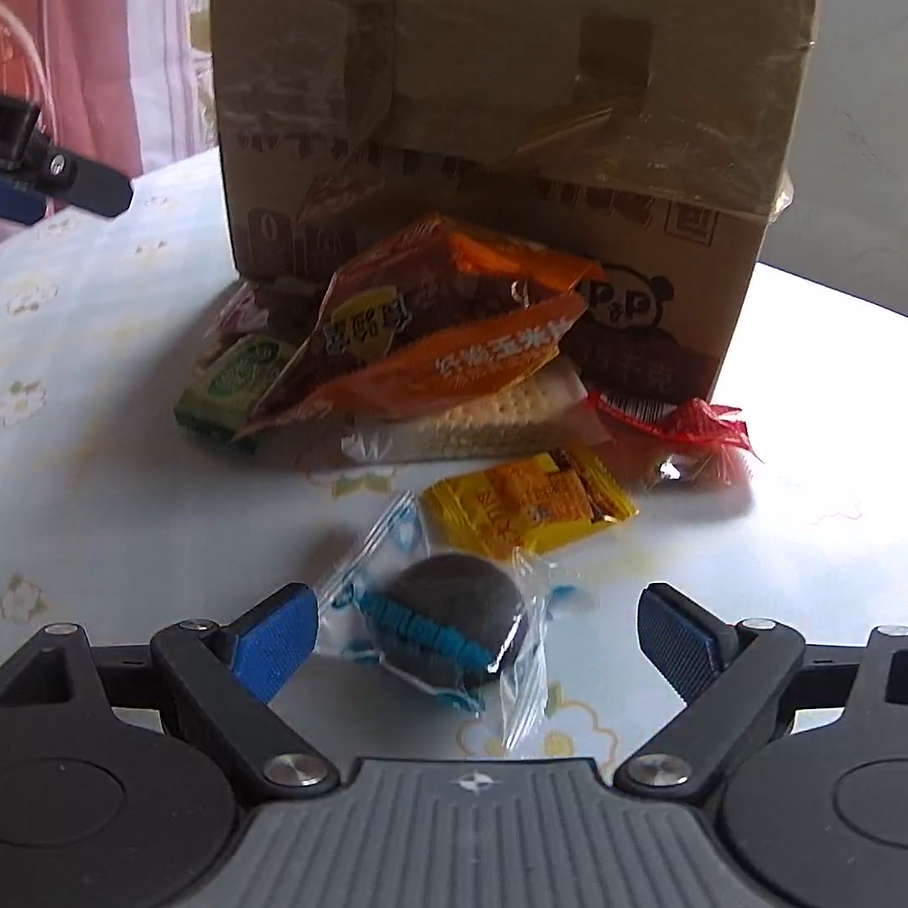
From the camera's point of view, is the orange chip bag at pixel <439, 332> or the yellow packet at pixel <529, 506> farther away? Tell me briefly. That's the yellow packet.
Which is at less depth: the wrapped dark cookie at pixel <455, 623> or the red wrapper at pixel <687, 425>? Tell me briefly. Should be the wrapped dark cookie.
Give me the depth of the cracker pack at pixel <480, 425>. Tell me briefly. The camera is 24.3 centimeters from the cracker pack at pixel <480, 425>.
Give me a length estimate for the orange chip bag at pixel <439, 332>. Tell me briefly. Best guess, 13.6 centimeters.
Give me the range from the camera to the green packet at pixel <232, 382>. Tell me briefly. I'd say 25.7 centimeters.
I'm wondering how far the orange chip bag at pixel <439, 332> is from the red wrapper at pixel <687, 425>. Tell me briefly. 12.2 centimeters or so.
